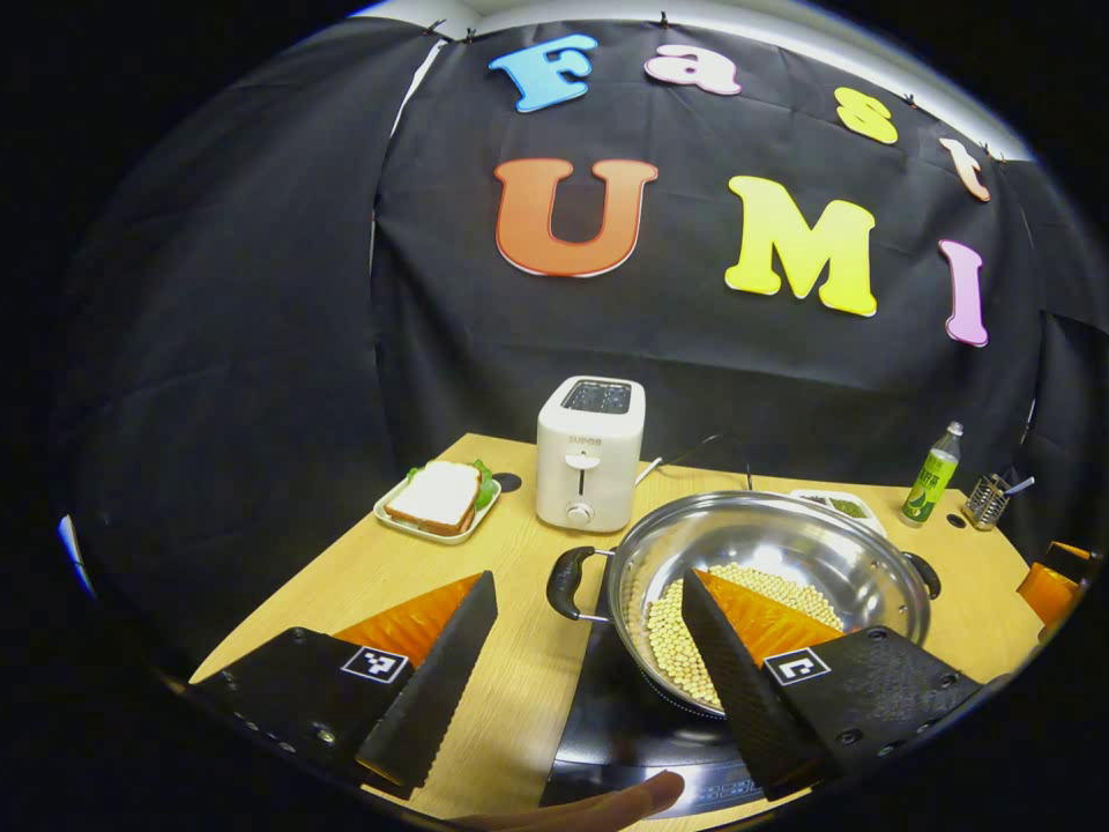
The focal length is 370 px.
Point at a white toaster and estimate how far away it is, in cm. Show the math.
Pixel: (589, 420)
Edge pixels: (538, 447), (639, 458)
Size in pixels = √((639 - 538)² + (458 - 447)²) = 102 px
Actual size ≈ 10.8 cm
Distance = focal length · actual size / size in pixels = 370 · 10.8 / 102 = 39.2 cm
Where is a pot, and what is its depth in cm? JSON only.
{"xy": [774, 533], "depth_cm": 31.3}
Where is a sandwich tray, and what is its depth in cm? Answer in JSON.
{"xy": [379, 506], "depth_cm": 37.7}
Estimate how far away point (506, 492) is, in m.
0.484
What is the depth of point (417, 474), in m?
0.426
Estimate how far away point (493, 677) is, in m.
0.211
